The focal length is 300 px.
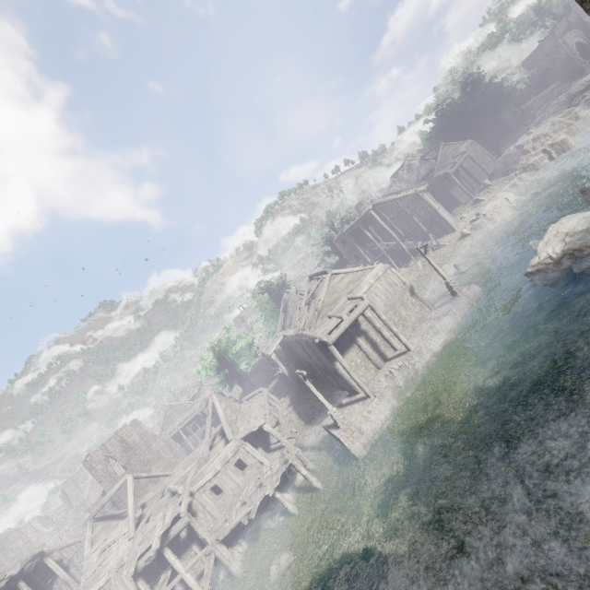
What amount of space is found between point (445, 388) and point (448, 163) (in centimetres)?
3723

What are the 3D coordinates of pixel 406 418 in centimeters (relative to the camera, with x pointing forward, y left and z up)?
(1817, -684, -758)

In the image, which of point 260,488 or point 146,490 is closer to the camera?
point 260,488

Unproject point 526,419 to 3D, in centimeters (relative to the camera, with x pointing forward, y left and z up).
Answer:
(1188, -934, -503)

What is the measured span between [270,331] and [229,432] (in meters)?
20.1

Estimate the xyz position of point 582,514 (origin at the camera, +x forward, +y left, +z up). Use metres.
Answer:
(8.16, -7.94, -6.08)

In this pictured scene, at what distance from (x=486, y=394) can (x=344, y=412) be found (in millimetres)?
9652

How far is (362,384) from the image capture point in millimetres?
20406

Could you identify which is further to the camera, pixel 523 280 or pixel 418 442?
pixel 523 280

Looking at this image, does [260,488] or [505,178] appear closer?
[260,488]

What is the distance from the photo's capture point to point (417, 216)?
3678 cm

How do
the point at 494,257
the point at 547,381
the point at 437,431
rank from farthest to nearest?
the point at 494,257 → the point at 437,431 → the point at 547,381

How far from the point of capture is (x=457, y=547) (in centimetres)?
1012

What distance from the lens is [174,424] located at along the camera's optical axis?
48062 mm

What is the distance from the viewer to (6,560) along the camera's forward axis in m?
47.5

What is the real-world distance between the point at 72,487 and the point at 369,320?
68.4 m

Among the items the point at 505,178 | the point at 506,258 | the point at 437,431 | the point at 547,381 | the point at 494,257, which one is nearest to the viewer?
the point at 547,381

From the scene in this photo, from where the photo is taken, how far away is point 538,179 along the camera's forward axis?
30906mm

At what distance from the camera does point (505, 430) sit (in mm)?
12281

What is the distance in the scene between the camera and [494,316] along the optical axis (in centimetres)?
1948

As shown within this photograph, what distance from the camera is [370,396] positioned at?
66.7 ft

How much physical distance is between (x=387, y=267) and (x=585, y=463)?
17887mm

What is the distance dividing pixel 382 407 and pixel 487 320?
9078 mm
